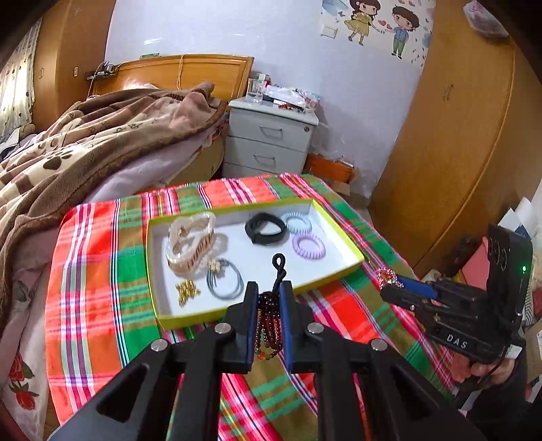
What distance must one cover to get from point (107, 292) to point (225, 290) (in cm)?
15.3

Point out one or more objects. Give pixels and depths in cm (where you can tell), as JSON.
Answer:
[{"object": "black band", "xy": [266, 229]}, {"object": "pale blue coil tie", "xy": [298, 222]}, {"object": "shallow white tray", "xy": [338, 231], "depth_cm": 32.4}, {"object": "dark red beaded bracelet", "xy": [267, 325]}, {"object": "lilac coil tie", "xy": [309, 245]}]

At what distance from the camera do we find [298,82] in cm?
105.6

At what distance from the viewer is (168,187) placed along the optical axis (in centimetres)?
61.6

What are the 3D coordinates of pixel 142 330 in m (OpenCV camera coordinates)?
(-0.135, 0.105, 0.178)

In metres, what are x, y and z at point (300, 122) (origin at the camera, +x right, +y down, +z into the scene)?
(0.144, -0.480, 0.809)

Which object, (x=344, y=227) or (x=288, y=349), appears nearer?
(x=288, y=349)

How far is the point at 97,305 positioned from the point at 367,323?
0.346m

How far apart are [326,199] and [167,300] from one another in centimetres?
36.6

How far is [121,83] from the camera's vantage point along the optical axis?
1.007 m

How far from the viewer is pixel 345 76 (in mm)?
969

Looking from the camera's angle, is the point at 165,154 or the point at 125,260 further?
the point at 165,154

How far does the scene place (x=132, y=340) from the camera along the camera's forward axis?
166mm

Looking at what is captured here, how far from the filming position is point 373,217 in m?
1.356

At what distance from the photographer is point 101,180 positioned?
1.225ft

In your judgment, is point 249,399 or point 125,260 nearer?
point 249,399

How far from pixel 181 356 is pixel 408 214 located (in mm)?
1162

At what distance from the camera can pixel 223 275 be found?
25.1 cm
